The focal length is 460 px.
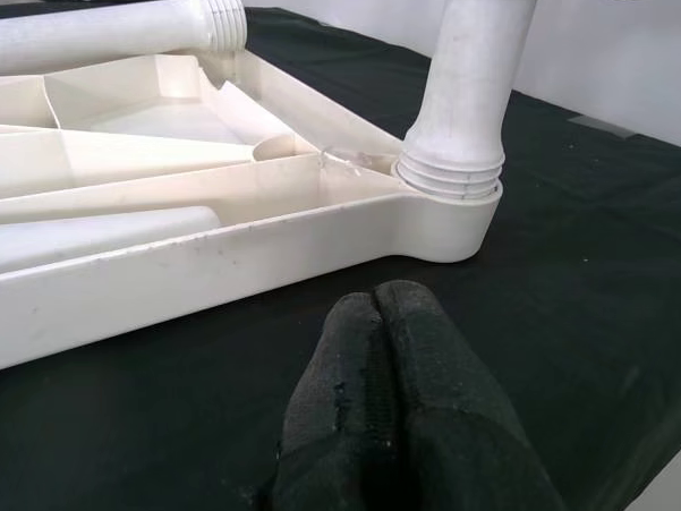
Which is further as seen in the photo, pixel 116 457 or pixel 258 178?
pixel 258 178

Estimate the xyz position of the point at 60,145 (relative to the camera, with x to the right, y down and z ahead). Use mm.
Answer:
(-151, -59, 252)

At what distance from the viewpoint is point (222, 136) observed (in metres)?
0.358

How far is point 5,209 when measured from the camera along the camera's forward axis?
197 mm

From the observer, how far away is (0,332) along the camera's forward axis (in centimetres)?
16.5

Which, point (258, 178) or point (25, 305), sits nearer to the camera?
point (25, 305)

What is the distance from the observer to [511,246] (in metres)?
0.275

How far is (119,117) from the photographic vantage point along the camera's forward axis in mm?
375

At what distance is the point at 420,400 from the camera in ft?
0.203

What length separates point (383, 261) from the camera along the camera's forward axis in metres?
0.251

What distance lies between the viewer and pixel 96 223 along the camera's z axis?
0.651 ft

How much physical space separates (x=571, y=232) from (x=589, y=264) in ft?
0.116

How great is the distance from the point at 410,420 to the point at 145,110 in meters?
0.398

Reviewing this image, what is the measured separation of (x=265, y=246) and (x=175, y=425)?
0.252 feet

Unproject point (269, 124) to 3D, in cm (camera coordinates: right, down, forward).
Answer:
(-4.6, -8.5, 30.2)

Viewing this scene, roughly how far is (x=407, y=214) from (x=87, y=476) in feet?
0.540

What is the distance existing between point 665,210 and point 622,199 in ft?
0.096

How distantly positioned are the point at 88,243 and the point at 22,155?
0.103 meters

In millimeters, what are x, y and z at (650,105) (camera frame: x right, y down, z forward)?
(310, -149, 454)

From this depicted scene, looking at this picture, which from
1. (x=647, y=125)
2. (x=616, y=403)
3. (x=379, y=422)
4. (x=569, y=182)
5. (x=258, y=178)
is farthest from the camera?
(x=647, y=125)

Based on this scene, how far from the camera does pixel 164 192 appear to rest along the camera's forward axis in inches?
8.70

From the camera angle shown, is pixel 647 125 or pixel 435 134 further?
pixel 647 125

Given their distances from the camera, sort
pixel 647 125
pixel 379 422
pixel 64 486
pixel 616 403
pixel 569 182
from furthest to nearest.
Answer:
pixel 647 125 → pixel 569 182 → pixel 616 403 → pixel 64 486 → pixel 379 422
